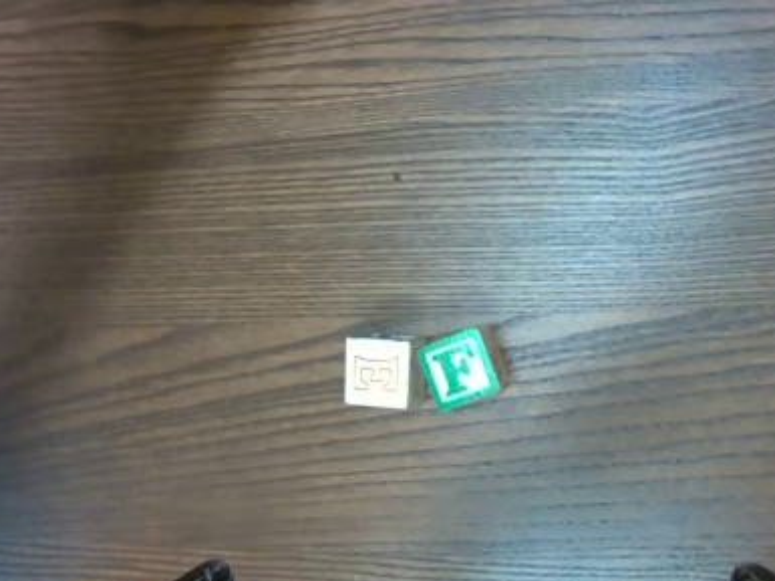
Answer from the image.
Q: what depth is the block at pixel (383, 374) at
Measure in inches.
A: 11.5 in
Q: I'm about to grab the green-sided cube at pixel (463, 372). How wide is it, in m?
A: 0.030 m
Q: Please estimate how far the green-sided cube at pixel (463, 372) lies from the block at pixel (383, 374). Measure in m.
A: 0.037 m
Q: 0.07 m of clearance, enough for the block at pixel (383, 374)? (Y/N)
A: Y
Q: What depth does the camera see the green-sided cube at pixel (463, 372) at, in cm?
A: 28.4 cm
